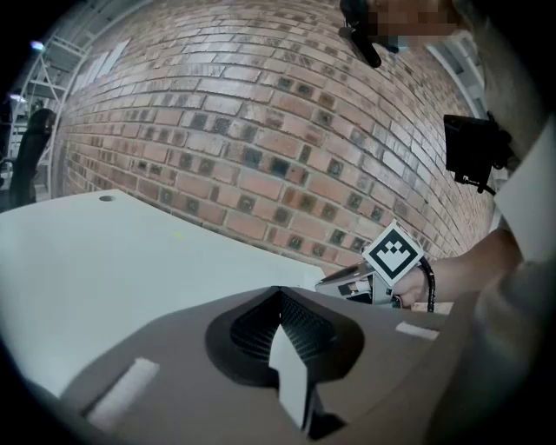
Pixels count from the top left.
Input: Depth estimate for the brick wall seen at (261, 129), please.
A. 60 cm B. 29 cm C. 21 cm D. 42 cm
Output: B
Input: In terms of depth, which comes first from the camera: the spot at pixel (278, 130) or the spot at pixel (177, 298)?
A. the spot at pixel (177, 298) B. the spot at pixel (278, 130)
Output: A
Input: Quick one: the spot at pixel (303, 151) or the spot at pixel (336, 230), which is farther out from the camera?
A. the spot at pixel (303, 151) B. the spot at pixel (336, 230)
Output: B
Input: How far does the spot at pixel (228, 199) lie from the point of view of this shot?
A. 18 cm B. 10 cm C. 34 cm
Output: C
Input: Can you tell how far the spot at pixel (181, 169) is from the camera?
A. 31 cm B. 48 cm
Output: A
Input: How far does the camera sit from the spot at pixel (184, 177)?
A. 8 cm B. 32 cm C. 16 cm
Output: B
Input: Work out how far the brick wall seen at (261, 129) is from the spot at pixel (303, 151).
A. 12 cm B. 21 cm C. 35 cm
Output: A
